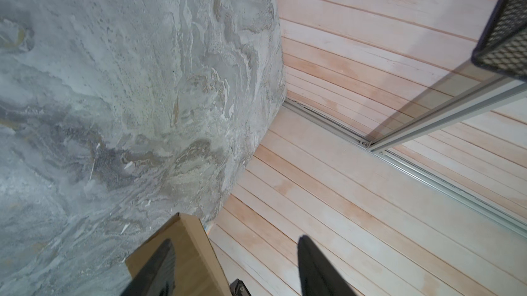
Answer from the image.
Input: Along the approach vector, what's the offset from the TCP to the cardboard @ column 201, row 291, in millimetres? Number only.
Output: 33
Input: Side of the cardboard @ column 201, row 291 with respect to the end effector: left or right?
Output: left
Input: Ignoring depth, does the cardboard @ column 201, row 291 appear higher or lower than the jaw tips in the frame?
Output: lower
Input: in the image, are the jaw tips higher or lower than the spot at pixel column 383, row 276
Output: higher
